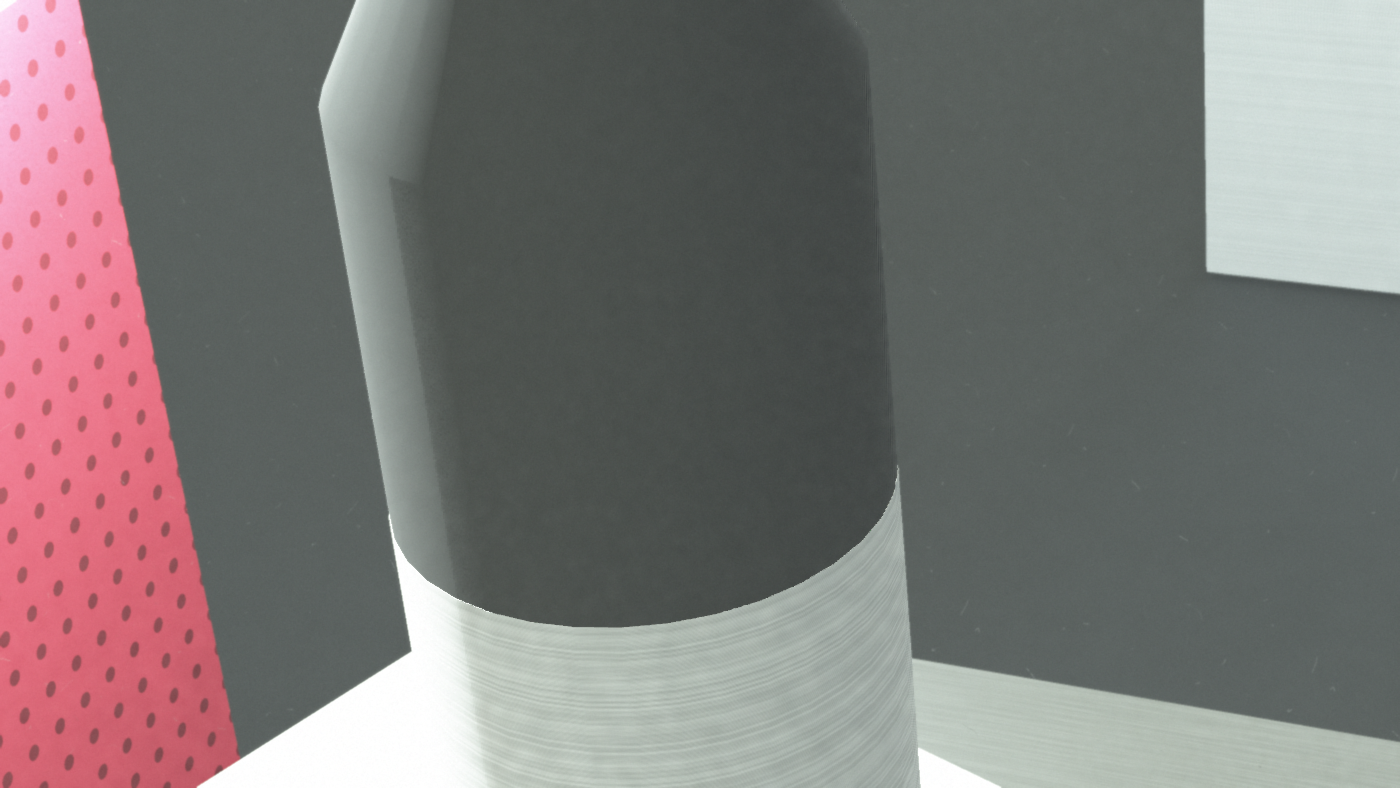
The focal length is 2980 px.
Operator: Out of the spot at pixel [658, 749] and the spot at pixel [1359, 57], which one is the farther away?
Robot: The spot at pixel [1359, 57] is farther.
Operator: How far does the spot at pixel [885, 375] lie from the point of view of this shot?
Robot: It's about 49.3 centimetres away.
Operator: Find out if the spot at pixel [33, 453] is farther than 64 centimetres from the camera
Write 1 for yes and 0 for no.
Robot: 1
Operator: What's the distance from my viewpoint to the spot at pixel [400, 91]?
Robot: I'd estimate 44.9 centimetres.
